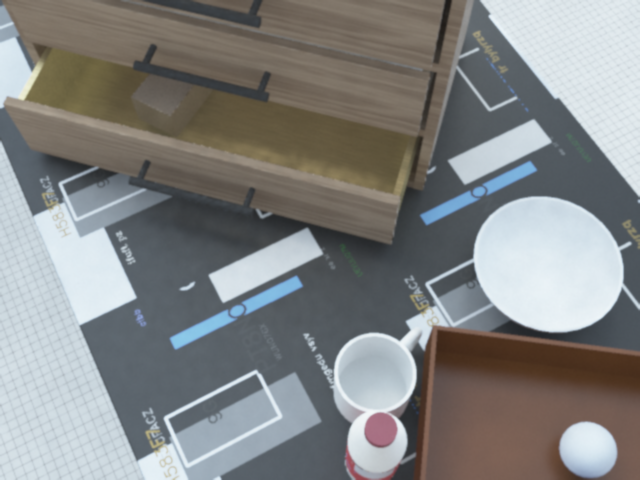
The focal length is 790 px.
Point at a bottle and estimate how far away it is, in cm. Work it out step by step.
Location: (375, 446)
Edges: (347, 445), (406, 445)
Span in the image = 406 − 347 = 59 px
Physical span ≈ 5.6 cm
Depth = focal length × physical span ÷ span in the image = 790 × 5.6 ÷ 59 = 75.0 cm
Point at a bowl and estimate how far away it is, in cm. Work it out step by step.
Location: (548, 264)
Edges: (475, 264), (622, 264)
Span in the image = 622 − 475 = 147 px
Physical span ≈ 16.7 cm
Depth = focal length × physical span ÷ span in the image = 790 × 16.7 ÷ 147 = 89.7 cm
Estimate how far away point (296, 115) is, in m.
1.030
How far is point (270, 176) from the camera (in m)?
0.887
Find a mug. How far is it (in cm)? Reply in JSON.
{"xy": [375, 374], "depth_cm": 89.2}
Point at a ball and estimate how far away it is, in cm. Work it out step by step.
Location: (588, 450)
Edges: (560, 450), (616, 450)
Span in the image = 616 − 560 = 56 px
Physical span ≈ 5.5 cm
Depth = focal length × physical span ÷ span in the image = 790 × 5.5 ÷ 56 = 77.6 cm
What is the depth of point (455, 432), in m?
0.864
